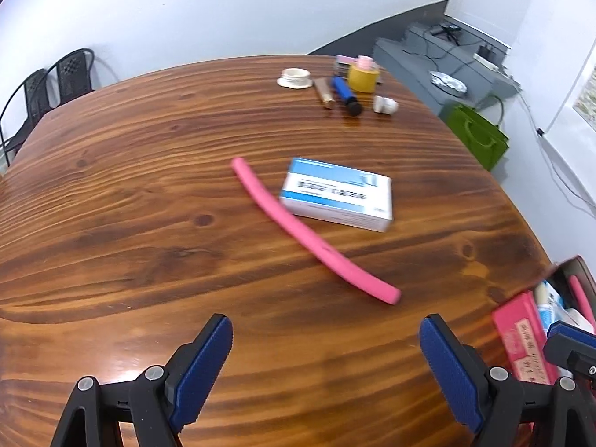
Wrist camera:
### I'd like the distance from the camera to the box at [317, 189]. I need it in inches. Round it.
about 11 in

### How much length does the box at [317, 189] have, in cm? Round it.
about 11 cm

